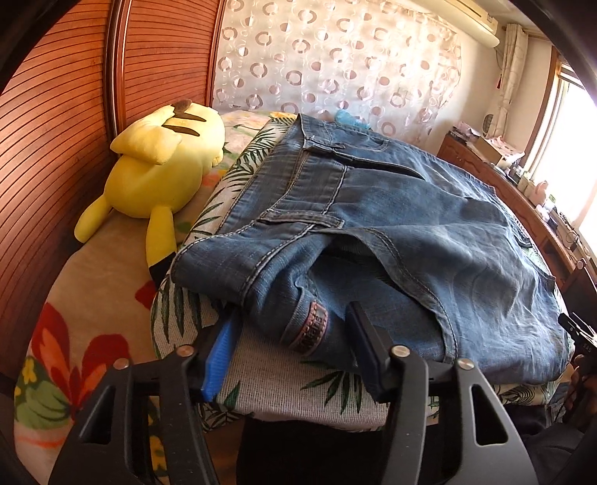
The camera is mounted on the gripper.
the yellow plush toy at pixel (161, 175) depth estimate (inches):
14.4
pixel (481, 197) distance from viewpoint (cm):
36.8
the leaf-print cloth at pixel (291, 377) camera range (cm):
10.2
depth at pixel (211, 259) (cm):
10.3
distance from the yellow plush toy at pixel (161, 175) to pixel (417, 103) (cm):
218.9
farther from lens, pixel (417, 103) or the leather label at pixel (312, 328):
pixel (417, 103)
